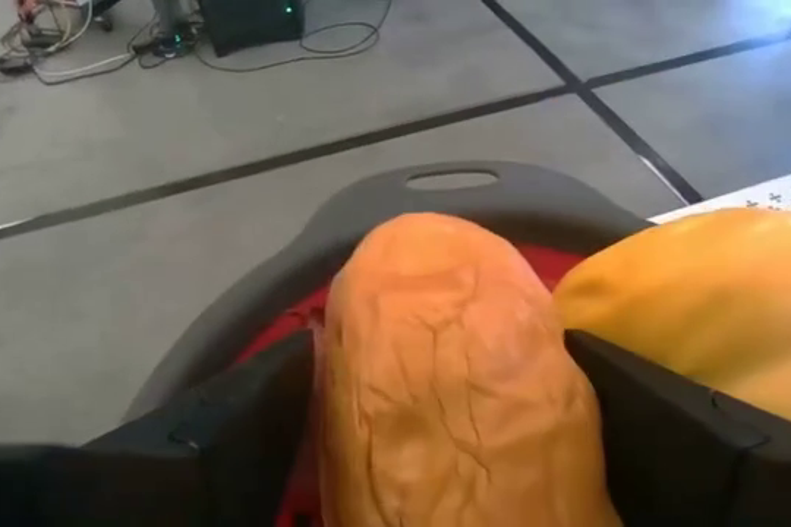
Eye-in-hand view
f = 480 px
<question>Would moving the orange fruit @ 451,381 rightward in the camera view bring it horizontally closer to the yellow fruit @ 738,315?
Options: yes | no</question>
<answer>yes</answer>
<question>From the camera's view, to catch the yellow fruit @ 738,315 before it topples sideways into the orange fruit @ 451,381, put the support on its left or right side?
Options: left | right</question>
<answer>left</answer>
